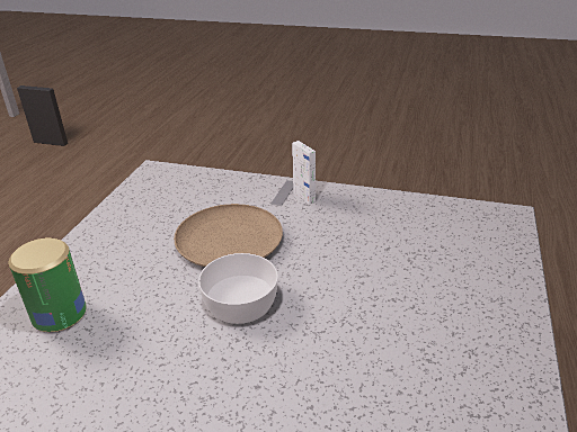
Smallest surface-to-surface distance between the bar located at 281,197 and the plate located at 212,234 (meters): 0.04
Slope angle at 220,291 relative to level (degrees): 0
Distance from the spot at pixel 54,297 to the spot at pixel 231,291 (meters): 0.24
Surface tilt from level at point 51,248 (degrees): 0
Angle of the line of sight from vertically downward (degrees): 56
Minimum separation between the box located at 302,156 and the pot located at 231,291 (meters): 0.22
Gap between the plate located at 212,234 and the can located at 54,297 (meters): 0.15
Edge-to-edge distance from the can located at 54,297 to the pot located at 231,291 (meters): 0.16
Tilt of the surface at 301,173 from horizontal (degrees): 90
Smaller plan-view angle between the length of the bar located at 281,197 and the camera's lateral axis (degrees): 71
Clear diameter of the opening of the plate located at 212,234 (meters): 0.17
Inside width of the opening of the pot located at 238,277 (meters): 0.11
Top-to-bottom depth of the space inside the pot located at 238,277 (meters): 0.04
